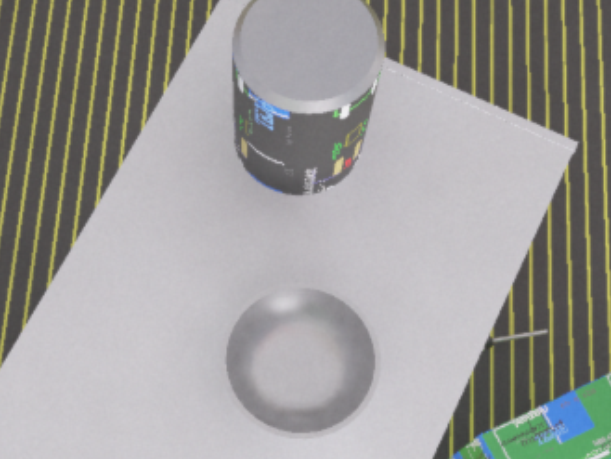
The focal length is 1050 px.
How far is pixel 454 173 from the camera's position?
0.611 metres

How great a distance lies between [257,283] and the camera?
582 millimetres

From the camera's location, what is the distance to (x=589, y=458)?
857mm

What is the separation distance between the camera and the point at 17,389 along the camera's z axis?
554mm

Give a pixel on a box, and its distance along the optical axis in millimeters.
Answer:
(559, 441), 860 millimeters

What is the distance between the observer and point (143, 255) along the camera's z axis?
22.99 inches

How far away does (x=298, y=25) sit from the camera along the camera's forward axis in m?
0.514
